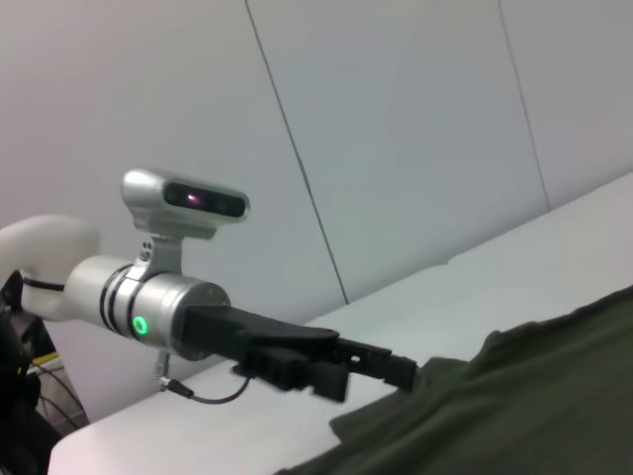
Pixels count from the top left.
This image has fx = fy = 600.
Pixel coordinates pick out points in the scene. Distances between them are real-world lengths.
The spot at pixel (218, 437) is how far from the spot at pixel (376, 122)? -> 50.9 cm
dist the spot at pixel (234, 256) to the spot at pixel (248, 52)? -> 28.4 cm
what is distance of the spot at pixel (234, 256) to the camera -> 86.2 cm
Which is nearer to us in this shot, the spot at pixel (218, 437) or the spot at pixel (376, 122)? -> the spot at pixel (218, 437)
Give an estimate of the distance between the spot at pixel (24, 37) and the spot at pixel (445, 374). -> 62.7 cm
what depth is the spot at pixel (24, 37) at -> 73.0 cm
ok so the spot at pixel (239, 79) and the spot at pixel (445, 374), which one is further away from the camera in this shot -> the spot at pixel (239, 79)
